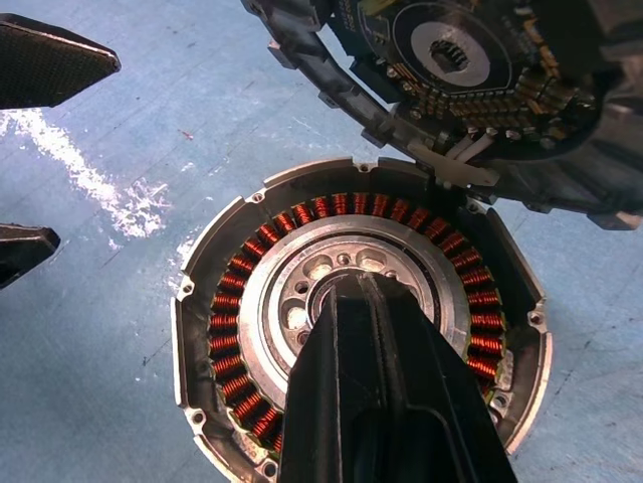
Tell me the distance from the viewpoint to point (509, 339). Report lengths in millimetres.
Somewhere near 100 millimetres.

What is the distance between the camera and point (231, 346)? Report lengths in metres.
I'd say 0.107 metres.

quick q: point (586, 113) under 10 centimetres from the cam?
Yes.

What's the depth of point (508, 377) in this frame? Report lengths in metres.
Roughly 0.094 metres.

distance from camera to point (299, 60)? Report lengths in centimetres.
That's 9.8 centimetres.

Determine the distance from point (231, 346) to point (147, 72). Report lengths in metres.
Approximately 0.179 metres.

